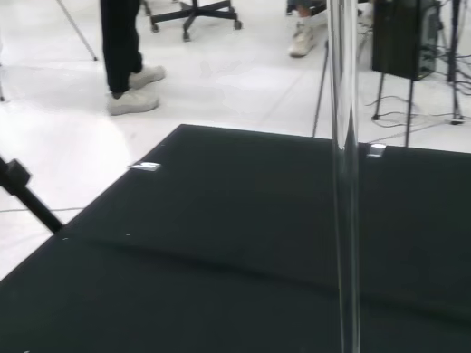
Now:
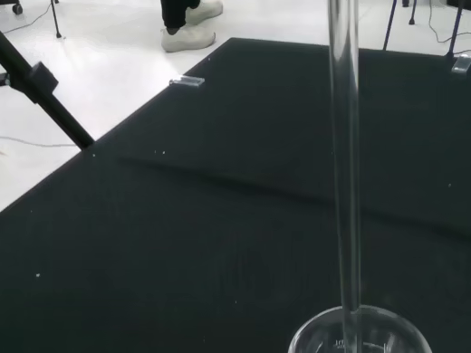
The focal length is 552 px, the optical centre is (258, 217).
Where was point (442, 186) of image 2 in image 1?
[363, 259]
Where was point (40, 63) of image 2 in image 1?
[15, 160]
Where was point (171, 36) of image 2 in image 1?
[116, 100]
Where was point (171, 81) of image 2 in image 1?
[129, 167]
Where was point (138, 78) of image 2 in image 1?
[84, 141]
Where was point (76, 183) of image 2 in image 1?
[51, 266]
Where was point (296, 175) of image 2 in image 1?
[245, 252]
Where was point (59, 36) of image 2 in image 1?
[2, 100]
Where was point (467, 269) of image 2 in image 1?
[383, 329]
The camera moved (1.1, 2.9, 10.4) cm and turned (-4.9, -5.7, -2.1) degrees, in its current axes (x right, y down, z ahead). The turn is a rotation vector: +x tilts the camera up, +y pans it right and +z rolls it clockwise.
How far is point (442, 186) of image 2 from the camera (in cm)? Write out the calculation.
Match in image 1: (363, 259)
Lens distortion: small
Without the rotation = (363, 259) rotated by (4.9, 5.7, 2.1) degrees = (420, 217)
Parallax in y = 217 - 186 = 31 px
Pixels from centre = 217 - 217 = 0 px
Depth = (focal length · move down - pixels from centre · move ahead) / parallax = (552 · 2.9 - 0 · 10.4) / 31 = (1600.8 - 0) / 31 = 1600.8 / 31 = 51.6 cm
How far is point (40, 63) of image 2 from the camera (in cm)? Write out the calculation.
Match in image 1: (15, 160)
Lens distortion: small
Without the rotation = (15, 160) rotated by (4.9, 5.7, 2.1) degrees = (78, 107)
Parallax in y = 107 - 63 = 44 px
Pixels from centre = 107 - 217 = -110 px
Depth = (focal length · move down - pixels from centre · move ahead) / parallax = (552 · 2.9 - (-110) · 10.4) / 44 = (1600.8 - (-1144)) / 44 = 2744.8 / 44 = 62.4 cm
